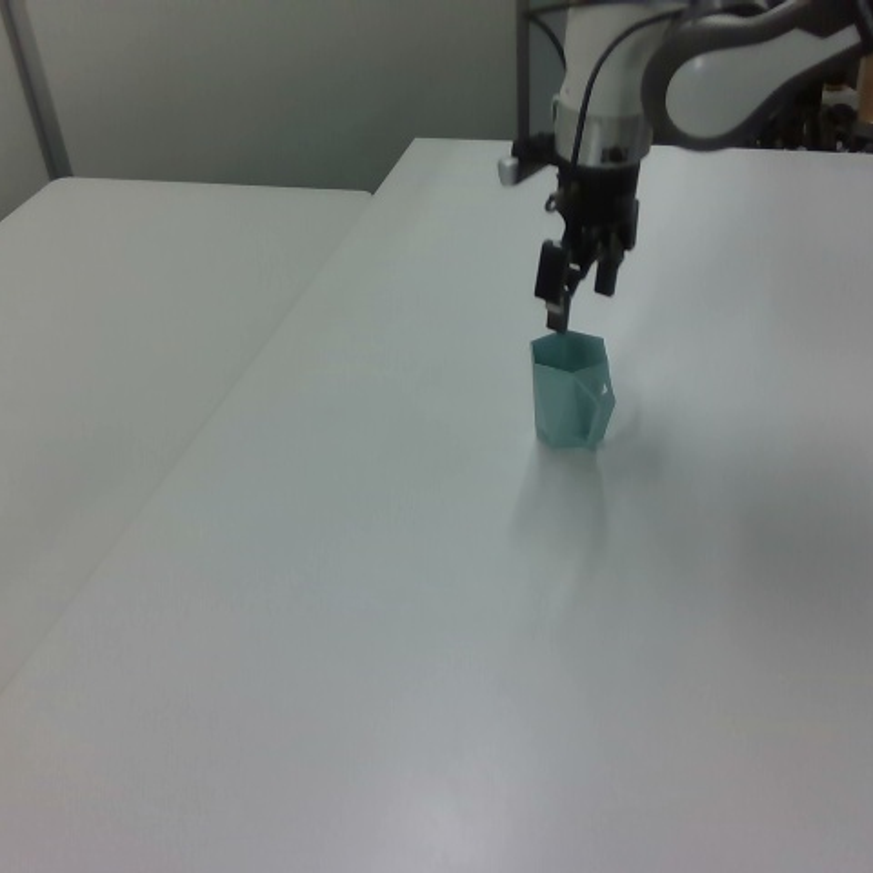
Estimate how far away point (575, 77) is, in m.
0.98
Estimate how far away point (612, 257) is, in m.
1.14
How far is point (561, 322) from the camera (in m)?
1.10
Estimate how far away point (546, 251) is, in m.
1.05
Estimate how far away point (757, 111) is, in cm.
86.2
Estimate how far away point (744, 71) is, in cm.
84.4
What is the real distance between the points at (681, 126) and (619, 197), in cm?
15.7
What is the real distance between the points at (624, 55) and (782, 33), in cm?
14.7
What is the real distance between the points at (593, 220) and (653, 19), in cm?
18.7
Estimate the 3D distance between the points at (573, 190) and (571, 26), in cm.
14.8
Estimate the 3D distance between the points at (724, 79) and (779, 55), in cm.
4.2
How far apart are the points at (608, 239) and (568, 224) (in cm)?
5.9
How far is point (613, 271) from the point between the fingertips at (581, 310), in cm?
5.3
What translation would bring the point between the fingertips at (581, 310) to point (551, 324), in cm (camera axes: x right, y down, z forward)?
-3.6, 1.9, -3.7
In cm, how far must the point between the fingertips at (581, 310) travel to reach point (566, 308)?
5.7
